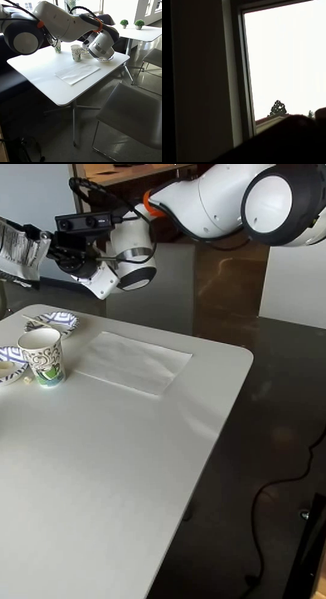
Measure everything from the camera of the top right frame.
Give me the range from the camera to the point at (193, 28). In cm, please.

147.9 centimeters

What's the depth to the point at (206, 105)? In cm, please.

139.3 centimeters

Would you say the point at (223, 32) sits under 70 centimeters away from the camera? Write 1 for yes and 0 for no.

0

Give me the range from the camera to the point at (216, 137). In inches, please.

53.3 inches

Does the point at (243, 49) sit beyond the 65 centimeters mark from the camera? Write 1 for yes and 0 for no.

1

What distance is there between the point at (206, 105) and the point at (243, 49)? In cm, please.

33.8 centimeters

